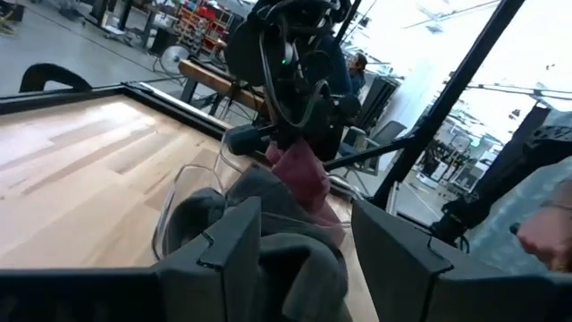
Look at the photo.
Depth reading at point (137, 171), in millimeters? Tell me briefly.

About 455 millimeters from the camera.

Find the difference in distance from the camera, point (411, 105) versus point (425, 289). (in millimeters) Tell me briefly.

By about 3867 millimeters.

Can you tell me whether point (62, 170) or point (537, 58) is closer to the camera? Tell me briefly.

point (62, 170)

